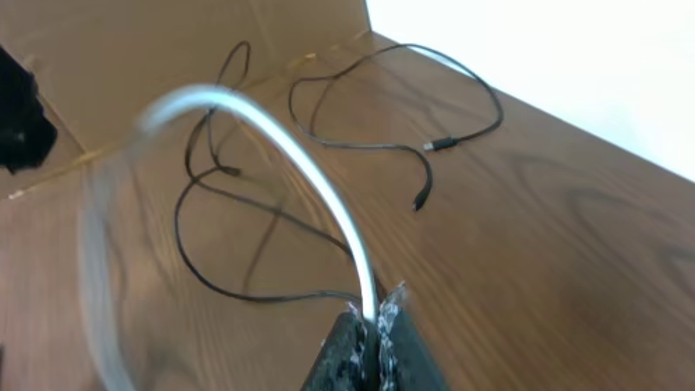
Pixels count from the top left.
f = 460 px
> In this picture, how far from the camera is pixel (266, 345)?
0.455 metres
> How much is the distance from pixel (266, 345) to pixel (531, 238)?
0.292 metres
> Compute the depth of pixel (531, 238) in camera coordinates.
0.468 metres
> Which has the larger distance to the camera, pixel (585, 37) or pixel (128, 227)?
pixel (128, 227)
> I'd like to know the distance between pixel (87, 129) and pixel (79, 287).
0.340 metres
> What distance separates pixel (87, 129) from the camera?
0.809 metres
